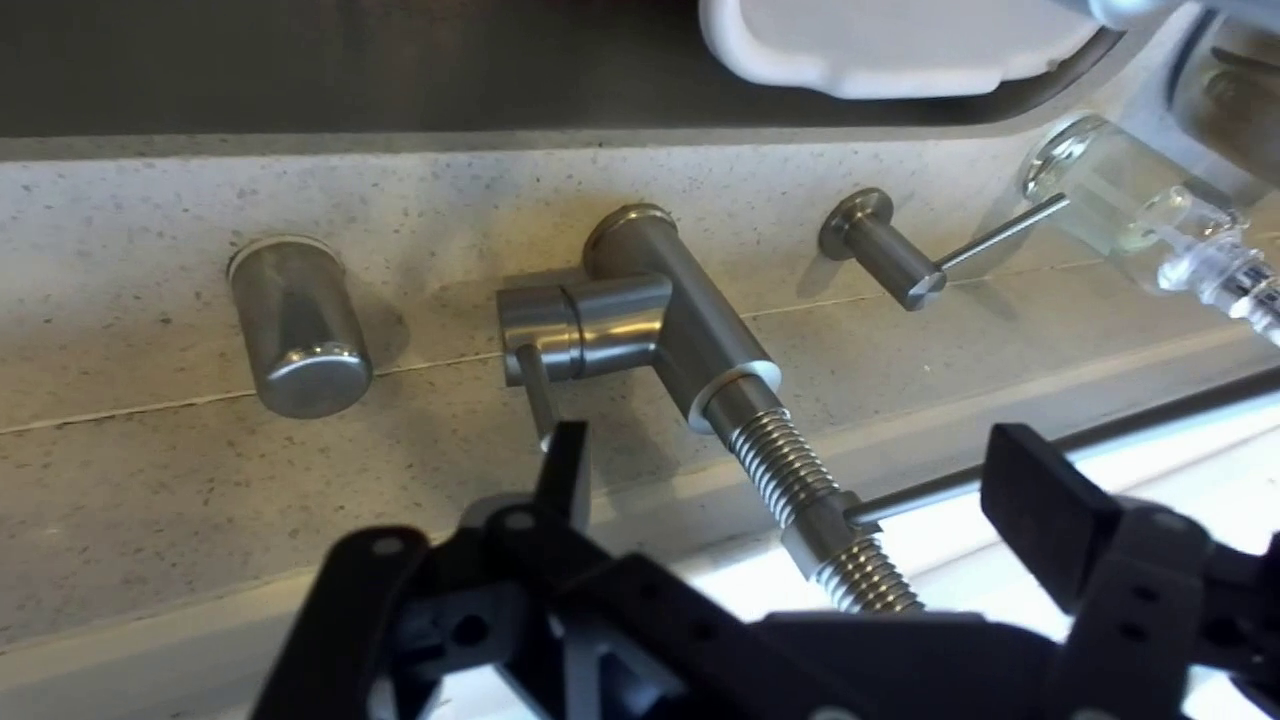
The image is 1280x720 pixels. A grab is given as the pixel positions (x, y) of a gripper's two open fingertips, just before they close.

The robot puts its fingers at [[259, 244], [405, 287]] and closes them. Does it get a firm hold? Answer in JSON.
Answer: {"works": false, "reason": "misses"}

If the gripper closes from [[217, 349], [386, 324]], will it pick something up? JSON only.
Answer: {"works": true}

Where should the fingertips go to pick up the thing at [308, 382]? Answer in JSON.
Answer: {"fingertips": [[215, 345], [386, 315]]}

